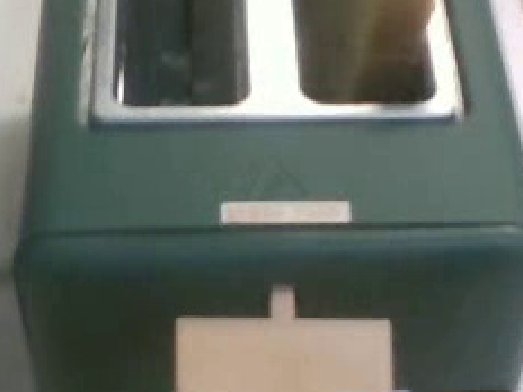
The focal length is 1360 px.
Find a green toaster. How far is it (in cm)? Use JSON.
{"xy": [255, 262], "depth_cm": 31.7}
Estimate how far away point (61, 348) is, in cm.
34.0
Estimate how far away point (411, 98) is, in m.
0.370
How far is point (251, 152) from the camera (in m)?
0.333
